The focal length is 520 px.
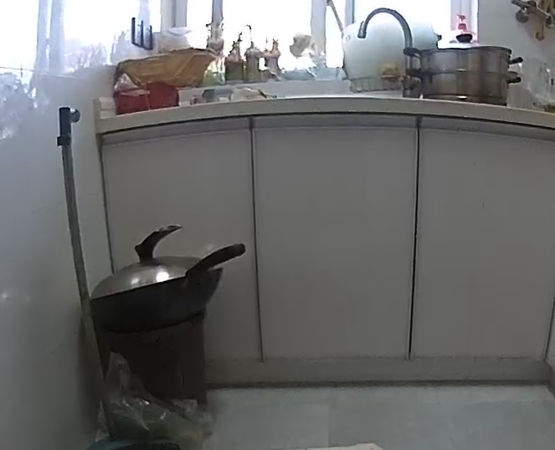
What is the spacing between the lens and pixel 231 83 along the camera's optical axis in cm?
181.6

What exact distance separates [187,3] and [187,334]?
1.378 meters

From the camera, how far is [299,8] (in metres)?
1.864

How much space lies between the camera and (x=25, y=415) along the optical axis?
0.869 m

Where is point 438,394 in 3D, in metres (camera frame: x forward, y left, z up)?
(1.295, -0.436, -0.450)

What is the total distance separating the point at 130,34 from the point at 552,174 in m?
1.263

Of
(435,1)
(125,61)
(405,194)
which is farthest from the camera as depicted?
(435,1)

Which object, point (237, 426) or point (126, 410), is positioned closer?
point (126, 410)

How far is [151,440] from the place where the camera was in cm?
98.9

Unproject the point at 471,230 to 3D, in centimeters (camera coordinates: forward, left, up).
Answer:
(125.6, -48.7, 0.3)

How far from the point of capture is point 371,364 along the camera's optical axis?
134.9 centimetres

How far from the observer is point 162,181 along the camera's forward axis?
130.7cm

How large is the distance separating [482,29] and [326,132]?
87.8 cm

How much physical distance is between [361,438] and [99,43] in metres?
1.221

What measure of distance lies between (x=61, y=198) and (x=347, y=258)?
709mm

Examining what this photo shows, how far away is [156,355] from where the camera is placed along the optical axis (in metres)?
1.113

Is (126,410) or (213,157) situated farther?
(213,157)

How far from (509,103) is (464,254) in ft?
1.784

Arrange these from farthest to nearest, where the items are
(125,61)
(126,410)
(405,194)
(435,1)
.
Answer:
1. (435,1)
2. (125,61)
3. (405,194)
4. (126,410)

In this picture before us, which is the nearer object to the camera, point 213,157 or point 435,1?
point 213,157

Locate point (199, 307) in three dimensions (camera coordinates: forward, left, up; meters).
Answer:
(1.137, 0.174, -0.178)

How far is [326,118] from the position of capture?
4.096 feet

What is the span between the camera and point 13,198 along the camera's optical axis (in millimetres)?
913
